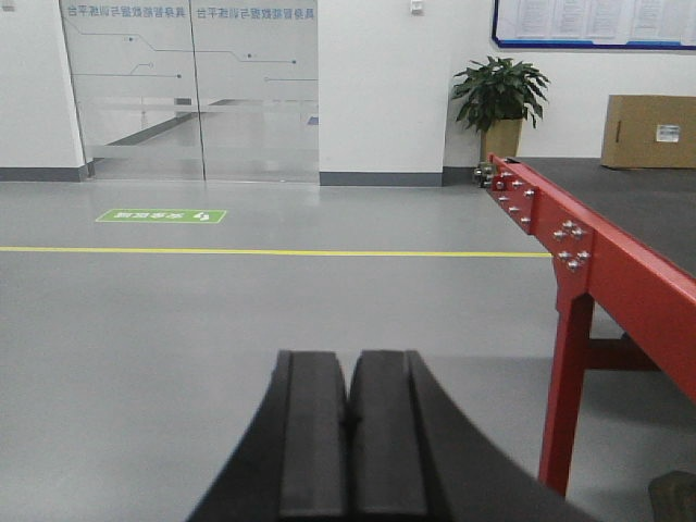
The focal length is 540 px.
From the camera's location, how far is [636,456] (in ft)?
4.64

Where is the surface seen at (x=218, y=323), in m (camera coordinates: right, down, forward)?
(-0.477, 0.299, 2.049)

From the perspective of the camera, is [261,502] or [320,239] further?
[320,239]

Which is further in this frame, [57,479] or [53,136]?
[53,136]

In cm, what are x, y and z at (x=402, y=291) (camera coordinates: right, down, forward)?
(25.0, 20.5, 231.8)

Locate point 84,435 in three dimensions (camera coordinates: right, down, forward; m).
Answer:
(-0.695, 0.512, 1.465)

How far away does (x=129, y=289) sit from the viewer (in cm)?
233.2

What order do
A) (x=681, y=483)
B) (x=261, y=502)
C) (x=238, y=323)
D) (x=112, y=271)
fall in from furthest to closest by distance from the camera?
1. (x=112, y=271)
2. (x=238, y=323)
3. (x=681, y=483)
4. (x=261, y=502)

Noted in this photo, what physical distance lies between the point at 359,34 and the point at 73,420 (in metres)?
3.09

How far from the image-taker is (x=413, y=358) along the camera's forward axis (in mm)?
119

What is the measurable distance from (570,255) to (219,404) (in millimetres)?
1125

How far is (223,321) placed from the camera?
205.9 cm

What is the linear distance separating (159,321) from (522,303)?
1440 mm

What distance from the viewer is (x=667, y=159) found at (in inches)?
45.25

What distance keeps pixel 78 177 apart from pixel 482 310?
10.694 ft

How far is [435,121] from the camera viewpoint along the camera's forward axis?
393.8 centimetres

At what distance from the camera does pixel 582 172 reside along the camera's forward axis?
3.675 feet

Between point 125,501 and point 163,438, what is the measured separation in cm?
21.2

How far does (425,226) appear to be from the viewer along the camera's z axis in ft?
10.37

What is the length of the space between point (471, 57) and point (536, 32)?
484 millimetres

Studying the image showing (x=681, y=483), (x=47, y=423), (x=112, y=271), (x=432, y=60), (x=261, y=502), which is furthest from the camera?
(x=432, y=60)

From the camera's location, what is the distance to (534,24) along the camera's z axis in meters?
3.88

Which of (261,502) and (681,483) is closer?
(261,502)
